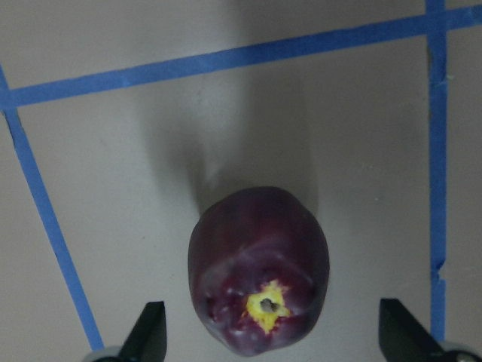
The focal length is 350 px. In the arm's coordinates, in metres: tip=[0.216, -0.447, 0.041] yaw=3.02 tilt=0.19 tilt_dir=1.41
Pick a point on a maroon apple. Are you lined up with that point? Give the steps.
Maroon apple: at (258, 262)
Going straight down, the gripper lands at: (270, 307)
Error right in the image ≈ -0.005 m
Error up in the image ≈ 0.034 m
Image right, in the arm's axes = (cos(yaw), sin(yaw)) = (cos(3.02), sin(3.02)) = (-0.993, 0.121)
Image up, in the arm's axes = (-sin(yaw), cos(yaw)) = (-0.121, -0.993)
Move = error right · image right + error up · image up = -0.005 · (-0.993, 0.121) + 0.034 · (-0.121, -0.993) = (0.001, -0.034) m
Goal = tip + move = (0.216, -0.447) + (0.001, -0.034) = (0.217, -0.481) m
Length of the move = √(0.001² + (-0.034)²) = 0.034 m
Lined up (within 0.02 m)? 0.034 ≥ 0.02, so no
